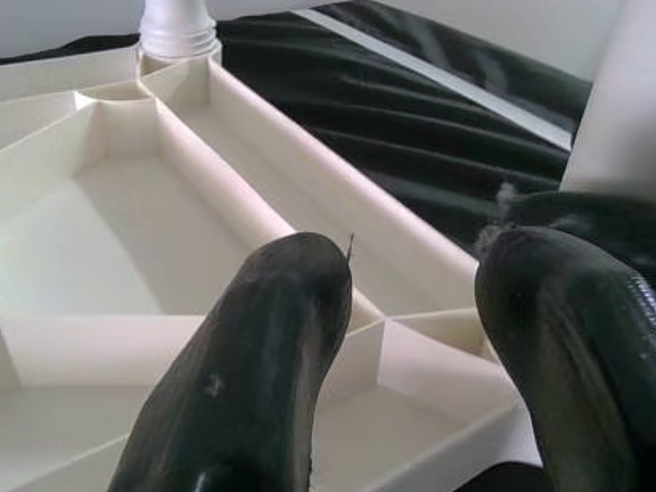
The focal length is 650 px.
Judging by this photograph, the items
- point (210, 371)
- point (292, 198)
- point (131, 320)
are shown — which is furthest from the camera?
point (292, 198)

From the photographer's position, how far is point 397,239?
0.270m

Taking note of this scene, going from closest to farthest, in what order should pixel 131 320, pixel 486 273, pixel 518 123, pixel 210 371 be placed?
pixel 210 371, pixel 486 273, pixel 131 320, pixel 518 123

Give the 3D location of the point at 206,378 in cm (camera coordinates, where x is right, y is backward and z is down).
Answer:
(-1.2, -6.5, 1.3)

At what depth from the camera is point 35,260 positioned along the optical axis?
0.264 metres

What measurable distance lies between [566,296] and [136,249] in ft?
0.778

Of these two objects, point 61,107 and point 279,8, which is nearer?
point 61,107

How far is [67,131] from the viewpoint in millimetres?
319

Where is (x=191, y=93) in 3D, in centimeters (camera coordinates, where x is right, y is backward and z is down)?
(-7.6, -36.7, -8.6)

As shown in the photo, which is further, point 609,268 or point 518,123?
point 518,123

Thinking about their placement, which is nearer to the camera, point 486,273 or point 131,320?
point 486,273

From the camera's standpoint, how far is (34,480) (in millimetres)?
177

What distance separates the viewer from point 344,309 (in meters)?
0.099

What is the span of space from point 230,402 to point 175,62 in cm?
33.9

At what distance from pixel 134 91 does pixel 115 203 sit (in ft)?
0.267

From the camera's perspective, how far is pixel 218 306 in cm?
7.7

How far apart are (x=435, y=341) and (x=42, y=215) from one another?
18.5 centimetres

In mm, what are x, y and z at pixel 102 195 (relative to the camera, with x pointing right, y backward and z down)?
(-106, -311, -24)

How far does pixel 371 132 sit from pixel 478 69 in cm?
16.3

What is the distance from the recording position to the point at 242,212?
0.284 m

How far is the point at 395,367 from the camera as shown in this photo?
0.221 m

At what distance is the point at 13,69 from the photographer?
329 millimetres

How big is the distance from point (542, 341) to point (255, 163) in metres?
0.271
